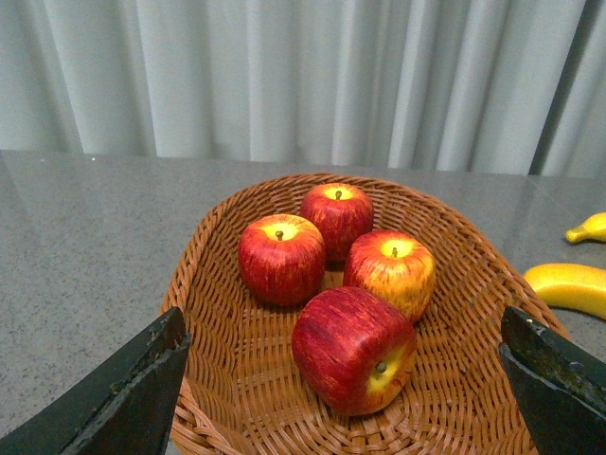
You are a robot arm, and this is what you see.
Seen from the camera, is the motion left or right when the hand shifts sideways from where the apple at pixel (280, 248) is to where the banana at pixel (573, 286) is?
Right

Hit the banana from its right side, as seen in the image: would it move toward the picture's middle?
Yes

